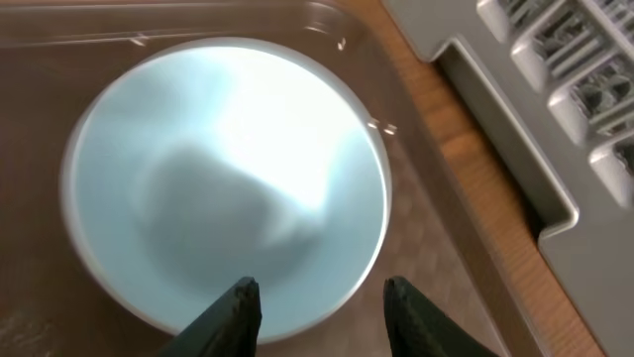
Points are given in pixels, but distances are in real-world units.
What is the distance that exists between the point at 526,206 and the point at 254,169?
0.199 meters

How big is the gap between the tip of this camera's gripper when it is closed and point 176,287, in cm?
7.4

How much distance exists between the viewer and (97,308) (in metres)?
0.137

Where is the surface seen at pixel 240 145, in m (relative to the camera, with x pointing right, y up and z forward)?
(-0.042, 0.018, 0.171)

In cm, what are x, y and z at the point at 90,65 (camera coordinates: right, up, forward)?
(-12.9, 6.4, 18.0)

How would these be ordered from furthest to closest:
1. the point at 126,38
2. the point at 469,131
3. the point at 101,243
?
the point at 469,131, the point at 126,38, the point at 101,243

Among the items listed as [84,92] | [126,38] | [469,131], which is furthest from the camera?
[469,131]

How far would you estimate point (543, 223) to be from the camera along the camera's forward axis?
0.231 m

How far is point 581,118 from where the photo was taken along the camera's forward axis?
0.615 ft

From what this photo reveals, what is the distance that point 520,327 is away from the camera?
18.5cm

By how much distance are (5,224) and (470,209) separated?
245mm

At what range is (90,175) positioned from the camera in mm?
119

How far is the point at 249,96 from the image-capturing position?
16.0cm

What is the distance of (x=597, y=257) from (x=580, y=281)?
0.072ft

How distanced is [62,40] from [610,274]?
34.6cm

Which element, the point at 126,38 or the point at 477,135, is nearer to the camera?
the point at 126,38

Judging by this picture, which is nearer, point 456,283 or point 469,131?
point 456,283

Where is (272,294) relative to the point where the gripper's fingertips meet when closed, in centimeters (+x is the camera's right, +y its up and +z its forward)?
(-2.1, -2.0, 5.5)

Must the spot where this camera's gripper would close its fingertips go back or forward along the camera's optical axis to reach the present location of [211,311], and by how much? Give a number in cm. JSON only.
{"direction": "back", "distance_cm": 2.6}

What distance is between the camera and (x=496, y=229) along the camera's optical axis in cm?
22.0

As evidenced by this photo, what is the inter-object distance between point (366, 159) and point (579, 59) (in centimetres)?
14.0

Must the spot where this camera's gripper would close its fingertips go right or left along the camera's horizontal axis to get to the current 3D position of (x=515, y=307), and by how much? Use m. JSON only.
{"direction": "right", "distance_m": 0.116}

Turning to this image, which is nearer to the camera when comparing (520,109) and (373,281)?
(373,281)

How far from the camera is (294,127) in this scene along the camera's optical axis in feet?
0.543

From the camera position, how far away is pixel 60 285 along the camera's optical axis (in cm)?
13.7

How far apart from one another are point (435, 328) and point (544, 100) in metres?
0.188

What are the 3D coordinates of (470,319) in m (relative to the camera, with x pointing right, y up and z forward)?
(0.088, -0.082, 0.186)
